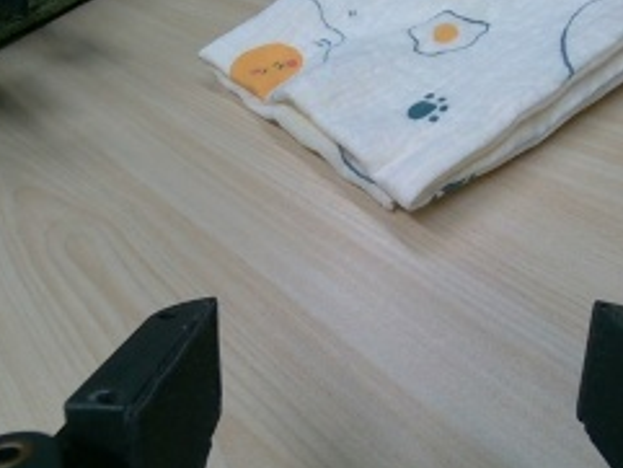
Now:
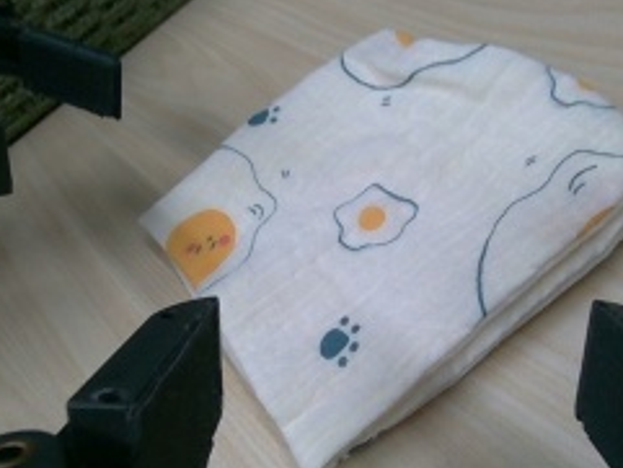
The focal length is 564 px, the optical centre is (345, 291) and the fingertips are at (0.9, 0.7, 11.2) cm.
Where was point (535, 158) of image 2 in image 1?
out of view
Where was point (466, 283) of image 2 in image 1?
[550, 53]
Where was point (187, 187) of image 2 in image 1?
[249, 27]
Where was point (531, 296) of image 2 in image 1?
[609, 67]
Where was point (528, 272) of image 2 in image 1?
[609, 42]
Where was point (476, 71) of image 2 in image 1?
out of view
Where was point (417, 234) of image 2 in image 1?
[492, 38]
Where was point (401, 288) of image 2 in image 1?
[484, 67]
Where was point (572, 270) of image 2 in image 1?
out of view
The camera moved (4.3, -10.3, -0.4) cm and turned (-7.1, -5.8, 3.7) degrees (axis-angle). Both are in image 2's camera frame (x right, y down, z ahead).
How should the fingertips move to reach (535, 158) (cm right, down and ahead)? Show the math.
In image 1: out of view, so can't triangulate
Estimated depth ≈ 18.2 cm
Right of the camera = (x - centre x) · depth / focal length = (535 - 345) · 18.2 / 564 = 6.1 cm
Down from the camera = (y - centre y) · depth / focal length = (158 - 291) · 18.2 / 564 = -4.3 cm
From the fingertips = (right, down, depth) - fingertips = (6.1, -4.3, 18.2) - (0.9, 0.7, 11.2) = (5.2, -5.0, 7.0) cm
Between the fingers? no
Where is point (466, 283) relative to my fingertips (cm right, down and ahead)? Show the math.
In image 1: (550, 53)
Lens distortion: small
Corrected for the turn = (550, 53) rotated by (7.1, 5.8, -3.7) degrees = (614, -64)
Parallax in y = -64 - 283 = -347 px
Pixels from centre = -64 - 291 = -355 px
Depth = (focal length · move down - pixels from centre · move ahead) / parallax = (564 · (-10.3) - (-355) · (-0.4)) / (-347) = (-5809.2 - 142) / (-347) = -5951.2 / (-347) = 17.2 cm
Right of the camera = (x - centre x) · depth / focal length = (466 - 345) · 17.2 / 564 = 3.7 cm
Down from the camera = (y - centre y) · depth / focal length = (283 - 291) · 17.2 / 564 = -0.2 cm
From the fingertips = (right, down, depth) - fingertips = (3.7, -0.2, 17.2) - (0.9, 0.7, 11.2) = (2.8, -0.9, 6.0) cm
Between the fingers? no
